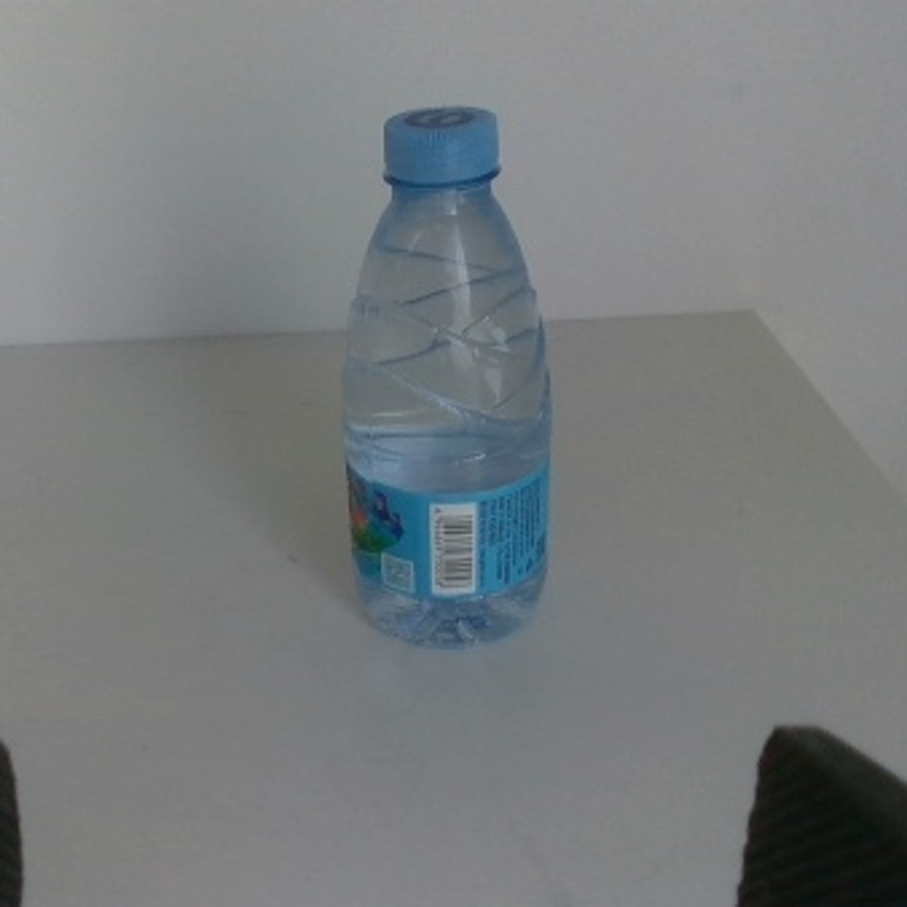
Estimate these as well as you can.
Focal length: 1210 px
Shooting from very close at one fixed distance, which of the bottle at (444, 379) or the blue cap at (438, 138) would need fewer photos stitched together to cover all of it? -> the blue cap
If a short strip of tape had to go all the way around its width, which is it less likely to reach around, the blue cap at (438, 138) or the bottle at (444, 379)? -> the bottle
